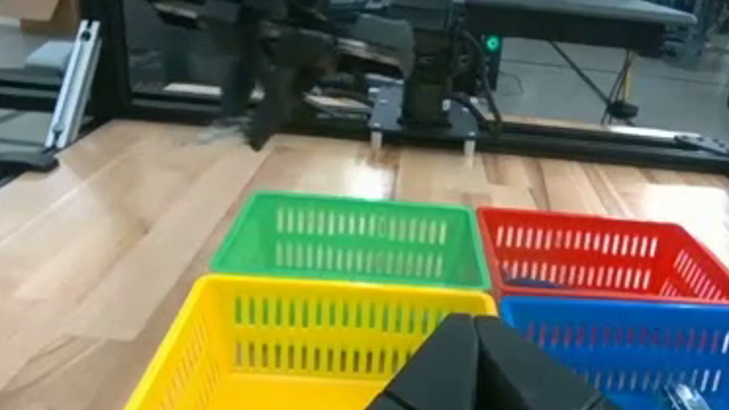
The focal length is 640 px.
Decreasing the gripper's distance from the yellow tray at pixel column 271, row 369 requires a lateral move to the left.
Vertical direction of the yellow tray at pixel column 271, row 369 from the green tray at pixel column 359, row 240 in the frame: down
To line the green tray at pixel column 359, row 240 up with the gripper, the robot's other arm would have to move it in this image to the right.
